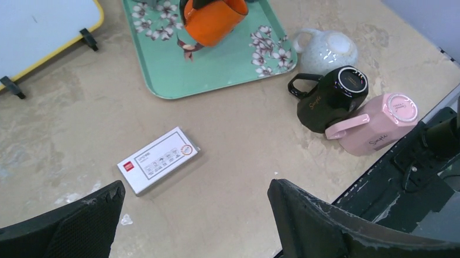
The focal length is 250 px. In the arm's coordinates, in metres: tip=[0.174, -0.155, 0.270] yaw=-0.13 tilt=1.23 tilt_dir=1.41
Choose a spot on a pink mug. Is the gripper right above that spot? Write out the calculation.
Pink mug: at (384, 119)
Spot straight below the gripper: (194, 223)
Error right in the picture ≈ 0.278 m
Error up in the picture ≈ 0.142 m
Picture right, in the arm's axes = (cos(yaw), sin(yaw)) = (cos(-0.13), sin(-0.13)) = (0.992, -0.130)
Picture up, in the arm's axes = (-sin(yaw), cos(yaw)) = (0.130, 0.992)
Move = error right · picture right + error up · picture up = 0.278 · (0.992, -0.130) + 0.142 · (0.130, 0.992) = (0.294, 0.105) m
New position = tip + move = (0.174, -0.155) + (0.294, 0.105) = (0.468, -0.050) m
Distance to move = √(0.294² + 0.105²) = 0.312 m
Lined up (within 0.02 m)? 0.312 ≥ 0.02, so no
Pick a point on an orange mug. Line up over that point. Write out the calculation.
Orange mug: at (210, 20)
Spot straight below the gripper: (194, 223)
Error right in the picture ≈ 0.014 m
Error up in the picture ≈ 0.309 m
Picture right, in the arm's axes = (cos(yaw), sin(yaw)) = (cos(-0.13), sin(-0.13)) = (0.992, -0.130)
Picture up, in the arm's axes = (-sin(yaw), cos(yaw)) = (0.130, 0.992)
Move = error right · picture right + error up · picture up = 0.014 · (0.992, -0.130) + 0.309 · (0.130, 0.992) = (0.054, 0.305) m
New position = tip + move = (0.174, -0.155) + (0.054, 0.305) = (0.228, 0.150) m
Distance to move = √(0.054² + 0.305²) = 0.310 m
Lined up before the move (within 0.02 m)? 0.310 ≥ 0.02, so no
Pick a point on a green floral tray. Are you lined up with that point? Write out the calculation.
Green floral tray: at (252, 55)
Spot straight below the gripper: (194, 223)
Error right in the picture ≈ 0.106 m
Error up in the picture ≈ 0.329 m
Picture right, in the arm's axes = (cos(yaw), sin(yaw)) = (cos(-0.13), sin(-0.13)) = (0.992, -0.130)
Picture up, in the arm's axes = (-sin(yaw), cos(yaw)) = (0.130, 0.992)
Move = error right · picture right + error up · picture up = 0.106 · (0.992, -0.130) + 0.329 · (0.130, 0.992) = (0.148, 0.313) m
New position = tip + move = (0.174, -0.155) + (0.148, 0.313) = (0.322, 0.158) m
Distance to move = √(0.148² + 0.313²) = 0.346 m
Lined up (within 0.02 m)? 0.346 ≥ 0.02, so no
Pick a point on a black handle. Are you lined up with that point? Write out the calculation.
Black handle: at (302, 76)
Spot straight below the gripper: (194, 223)
Error right in the picture ≈ 0.178 m
Error up in the picture ≈ 0.243 m
Picture right, in the arm's axes = (cos(yaw), sin(yaw)) = (cos(-0.13), sin(-0.13)) = (0.992, -0.130)
Picture up, in the arm's axes = (-sin(yaw), cos(yaw)) = (0.130, 0.992)
Move = error right · picture right + error up · picture up = 0.178 · (0.992, -0.130) + 0.243 · (0.130, 0.992) = (0.208, 0.218) m
New position = tip + move = (0.174, -0.155) + (0.208, 0.218) = (0.382, 0.063) m
Distance to move = √(0.208² + 0.218²) = 0.301 m
Lined up (within 0.02 m)? 0.301 ≥ 0.02, so no
